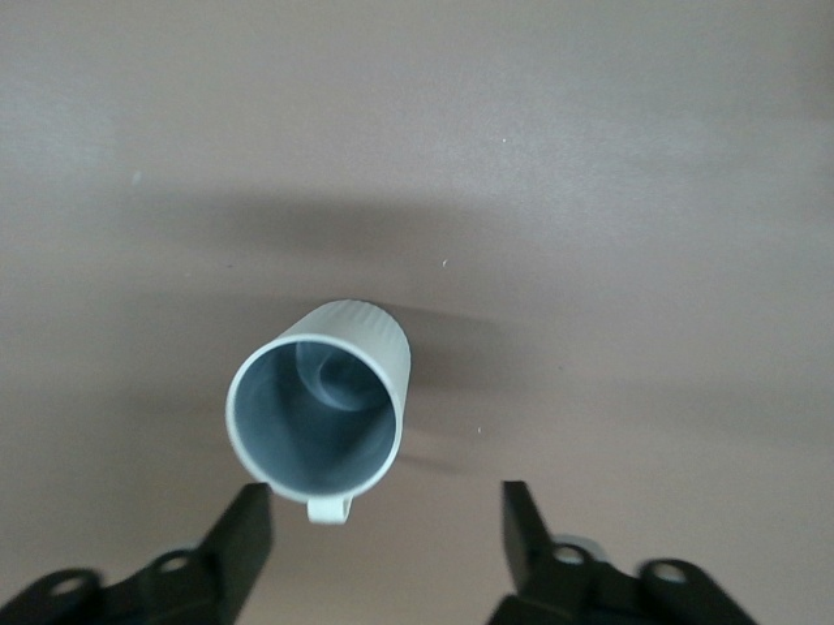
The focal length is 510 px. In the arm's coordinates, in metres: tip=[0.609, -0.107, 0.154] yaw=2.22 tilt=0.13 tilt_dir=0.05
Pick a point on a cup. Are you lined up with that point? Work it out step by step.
Cup: at (317, 397)
Spot straight below the gripper: (406, 411)
Error right in the picture: about -0.063 m
Error up in the picture: about -0.027 m (as if seen from straight overhead; perspective puts the point's pixel above the landing spot)
Picture right, in the arm's axes = (cos(yaw), sin(yaw)) = (cos(2.22), sin(2.22)) = (-0.605, 0.797)
Picture up, in the arm's axes = (-sin(yaw), cos(yaw)) = (-0.797, -0.605)
Move = error right * picture right + error up * picture up = -0.063 * (-0.605, 0.797) + (-0.027) * (-0.797, -0.605) = (0.060, -0.034) m
New position = tip + move = (0.609, -0.107) + (0.060, -0.034) = (0.669, -0.141) m
Length of the move = sqrt(0.060^2 + (-0.034)^2) = 0.069 m
Lined up (within 0.02 m)? 0.069 >= 0.02, so no
